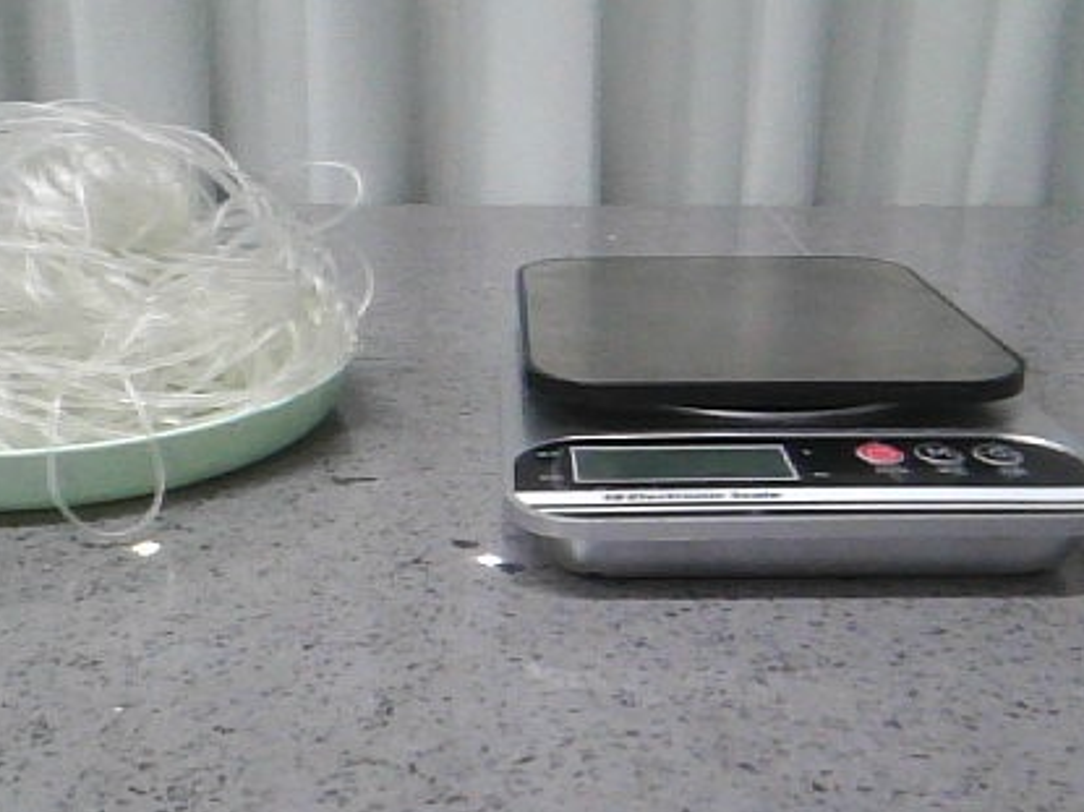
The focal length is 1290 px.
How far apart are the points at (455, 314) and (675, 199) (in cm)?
16.4
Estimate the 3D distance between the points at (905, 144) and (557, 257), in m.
0.238
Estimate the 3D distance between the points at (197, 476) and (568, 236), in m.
0.465
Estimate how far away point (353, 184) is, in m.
0.764
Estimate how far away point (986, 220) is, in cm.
76.5
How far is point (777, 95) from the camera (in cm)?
73.9
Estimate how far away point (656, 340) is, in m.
0.846
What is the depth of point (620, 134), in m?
0.817
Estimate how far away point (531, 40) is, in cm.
73.7
